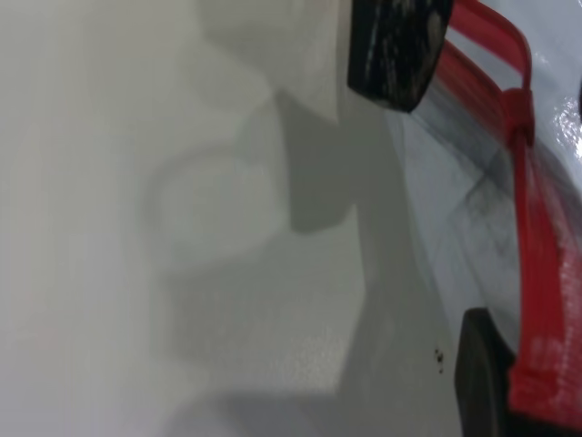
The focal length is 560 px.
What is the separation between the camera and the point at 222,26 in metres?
0.233

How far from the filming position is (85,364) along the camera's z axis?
7.39 inches

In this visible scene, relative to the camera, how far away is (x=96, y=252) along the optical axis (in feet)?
0.658

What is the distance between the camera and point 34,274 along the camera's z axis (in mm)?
197

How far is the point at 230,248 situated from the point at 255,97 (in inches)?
2.50

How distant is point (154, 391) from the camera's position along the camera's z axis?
0.186 m

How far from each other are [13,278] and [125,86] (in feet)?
0.275

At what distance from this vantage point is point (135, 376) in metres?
0.187

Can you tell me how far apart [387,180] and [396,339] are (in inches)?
2.36

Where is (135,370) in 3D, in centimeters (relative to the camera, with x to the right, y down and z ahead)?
(-5.4, 4.9, 18.8)

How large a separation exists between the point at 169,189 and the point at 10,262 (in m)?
0.060

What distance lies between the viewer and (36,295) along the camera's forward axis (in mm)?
195

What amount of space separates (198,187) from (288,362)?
0.073 metres

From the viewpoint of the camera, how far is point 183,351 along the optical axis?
0.626 feet

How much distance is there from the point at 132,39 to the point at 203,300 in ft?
0.371

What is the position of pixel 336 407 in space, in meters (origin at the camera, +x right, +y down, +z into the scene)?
(0.013, 0.061, 0.187)

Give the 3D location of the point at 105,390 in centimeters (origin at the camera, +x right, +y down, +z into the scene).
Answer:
(-6.3, 5.4, 18.5)

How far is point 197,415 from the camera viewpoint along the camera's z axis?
0.185 meters
